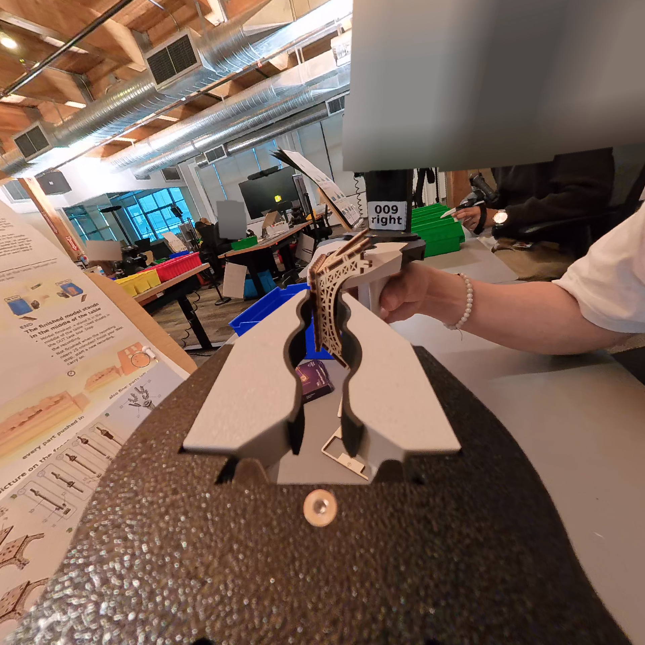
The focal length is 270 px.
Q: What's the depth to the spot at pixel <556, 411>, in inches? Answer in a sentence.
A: The depth of the spot at pixel <556, 411> is 12.4in.
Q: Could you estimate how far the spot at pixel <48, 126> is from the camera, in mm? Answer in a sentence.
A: The depth of the spot at pixel <48, 126> is 3773mm.
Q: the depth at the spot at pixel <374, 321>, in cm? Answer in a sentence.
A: Along the camera's viewing axis, the spot at pixel <374, 321> is 10.9cm out.
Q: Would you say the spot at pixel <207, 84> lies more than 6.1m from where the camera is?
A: No
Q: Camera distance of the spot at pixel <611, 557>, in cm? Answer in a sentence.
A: The camera sees the spot at pixel <611, 557> at a depth of 20.1cm.
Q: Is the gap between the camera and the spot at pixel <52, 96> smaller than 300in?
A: Yes
